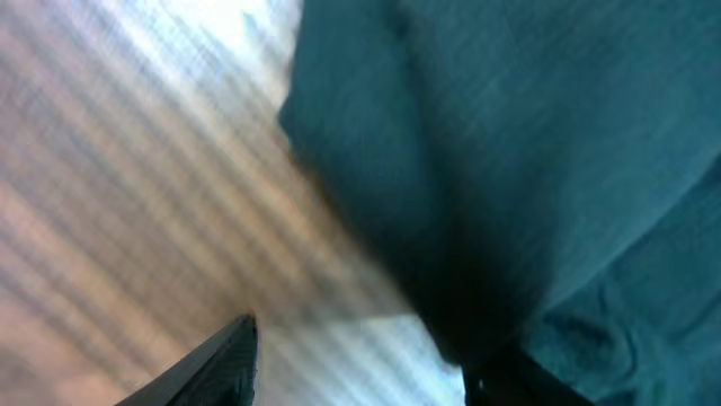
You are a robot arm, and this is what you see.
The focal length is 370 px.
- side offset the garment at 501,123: 1.4 inches right
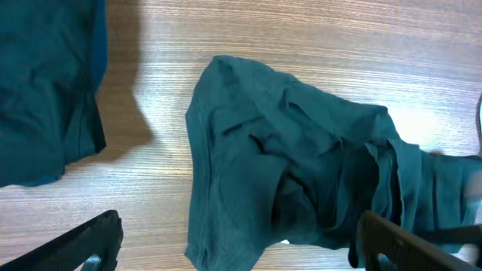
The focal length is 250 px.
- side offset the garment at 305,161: 3.0 inches right
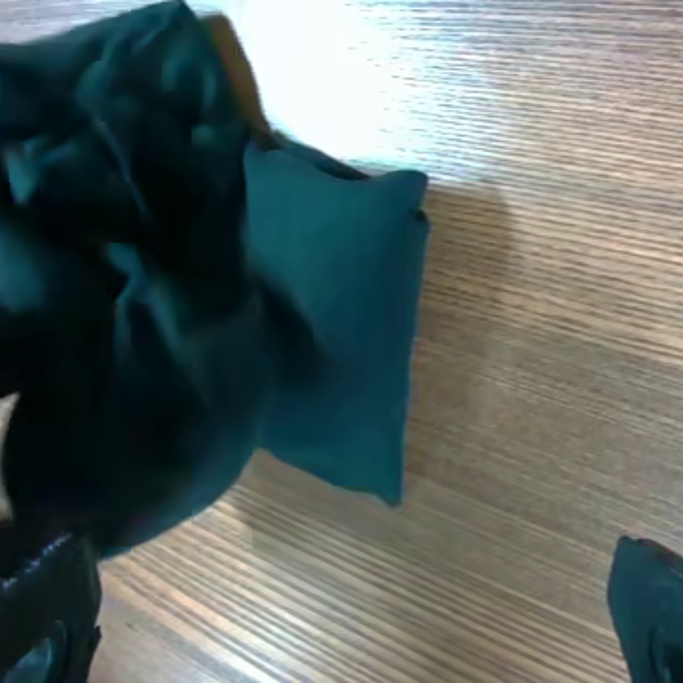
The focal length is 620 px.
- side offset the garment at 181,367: 2.7 inches left
